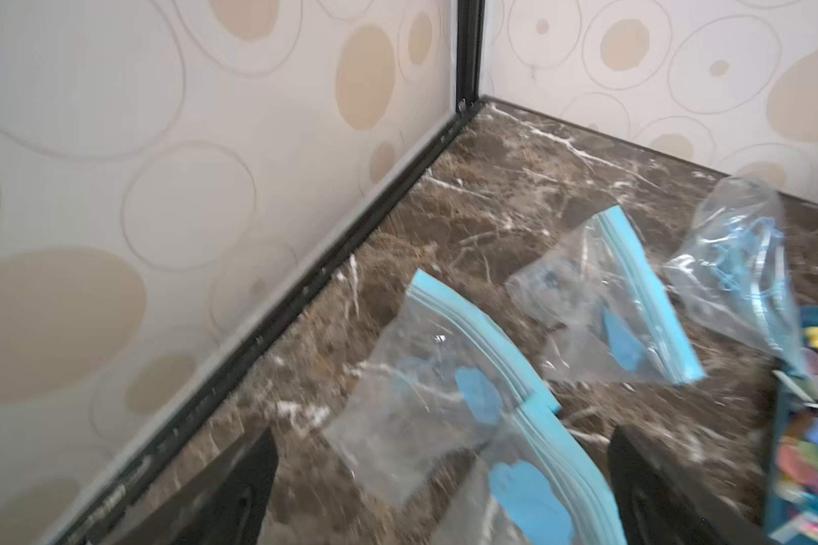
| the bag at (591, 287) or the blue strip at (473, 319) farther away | bag |
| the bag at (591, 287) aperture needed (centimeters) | 11.1 |
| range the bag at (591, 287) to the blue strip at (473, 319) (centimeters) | 13.0 |
